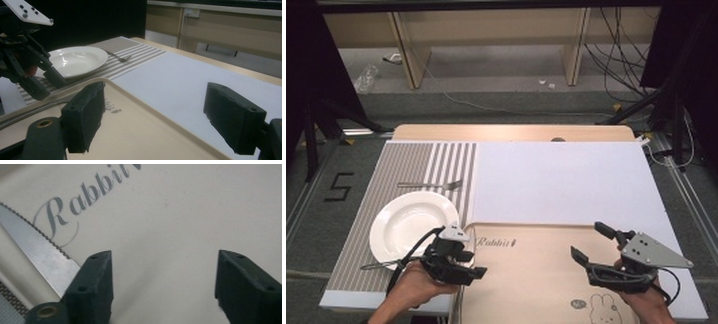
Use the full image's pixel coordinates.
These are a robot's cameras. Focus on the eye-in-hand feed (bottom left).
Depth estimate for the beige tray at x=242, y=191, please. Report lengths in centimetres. Around 20.0 cm
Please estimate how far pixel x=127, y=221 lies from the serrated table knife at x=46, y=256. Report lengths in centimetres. Around 6.0 cm
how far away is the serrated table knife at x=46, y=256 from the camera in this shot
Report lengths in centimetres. Around 14.9 cm
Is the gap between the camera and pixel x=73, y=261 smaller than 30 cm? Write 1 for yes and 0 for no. 1
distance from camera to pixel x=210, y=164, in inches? Around 8.0 in
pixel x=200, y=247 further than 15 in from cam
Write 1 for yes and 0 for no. 0
